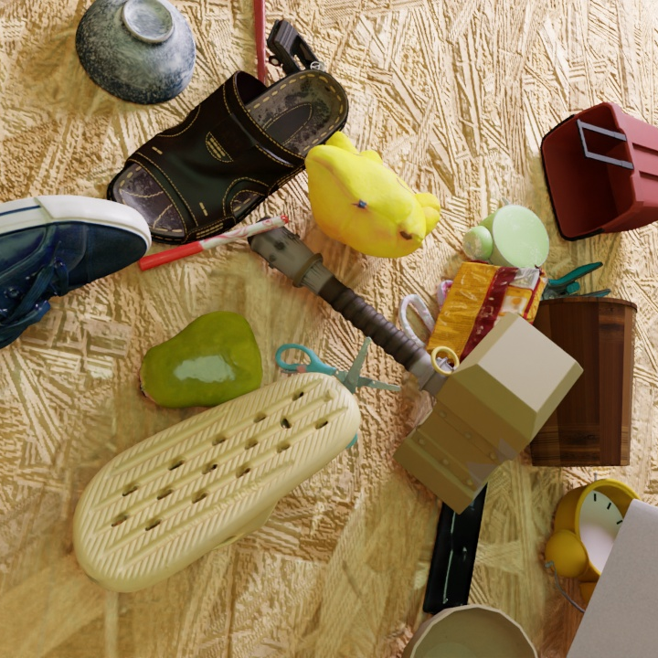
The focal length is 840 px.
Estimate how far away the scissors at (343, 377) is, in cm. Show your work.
Opposite edges: (275, 352), (400, 388)
Real size across the line of sight ~ 12.1 cm
Apparent size = sqrt((400 - 275)**2 + (388 - 352)**2) = 130 px
Depth = focal length * real size / apparent size = 840 * 12.1 / 130 = 78.2 cm
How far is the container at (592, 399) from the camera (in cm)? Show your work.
Opposite edges: (586, 296), (579, 466)
Real size across the line of sight ~ 18.2 cm
Apparent size = sqrt((586 - 579)**2 + (466 - 296)**2) = 170 px
Depth = focal length * real size / apparent size = 840 * 18.2 / 170 = 89.9 cm
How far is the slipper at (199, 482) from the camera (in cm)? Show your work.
Opposite edges: (76, 555), (357, 399)
Real size across the line of sight ~ 27.4 cm
Apparent size = sqrt((357 - 76)**2 + (555 - 399)**2) = 321 px
Depth = focal length * real size / apparent size = 840 * 27.4 / 321 = 71.7 cm
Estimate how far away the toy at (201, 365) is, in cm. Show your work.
Opposite edges: (139, 370), (262, 370)
Real size across the line of sight ~ 11.0 cm
Apparent size = 262 - 139 = 123 px
Depth = focal length * real size / apparent size = 840 * 11.0 / 123 = 75.1 cm
